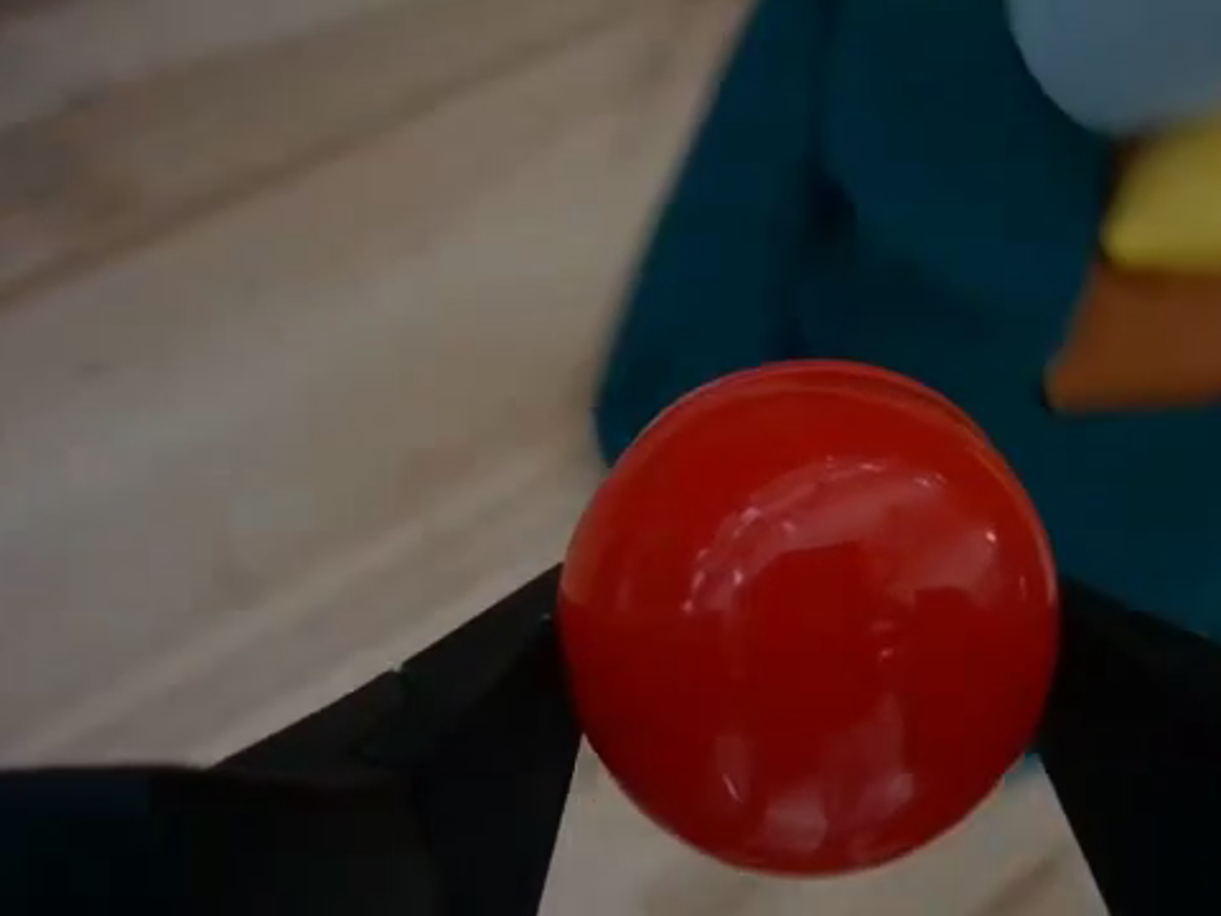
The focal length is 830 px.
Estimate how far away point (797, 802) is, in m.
0.08
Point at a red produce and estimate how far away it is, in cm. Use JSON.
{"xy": [802, 611], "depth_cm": 7.6}
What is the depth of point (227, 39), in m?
0.19
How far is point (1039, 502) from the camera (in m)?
0.26
